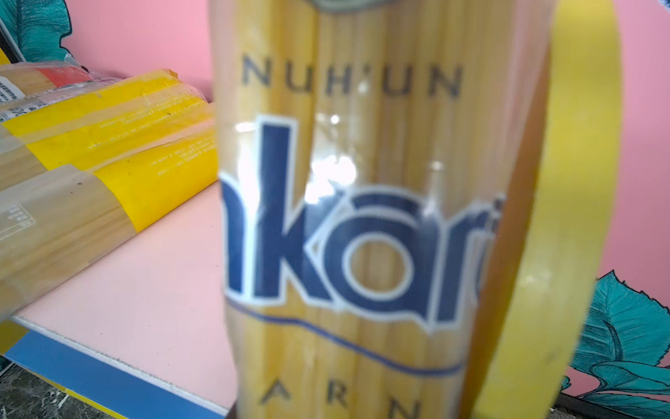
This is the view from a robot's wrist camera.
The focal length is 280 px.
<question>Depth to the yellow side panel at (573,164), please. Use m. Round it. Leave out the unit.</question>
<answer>0.05</answer>
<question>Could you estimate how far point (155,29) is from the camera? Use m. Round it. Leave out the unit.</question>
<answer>0.35</answer>
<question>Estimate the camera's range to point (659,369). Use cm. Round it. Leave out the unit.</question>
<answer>42</answer>
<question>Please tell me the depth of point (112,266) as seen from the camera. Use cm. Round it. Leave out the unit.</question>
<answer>16</answer>
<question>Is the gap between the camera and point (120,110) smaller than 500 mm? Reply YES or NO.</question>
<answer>YES</answer>
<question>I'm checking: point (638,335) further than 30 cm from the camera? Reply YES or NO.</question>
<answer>YES</answer>
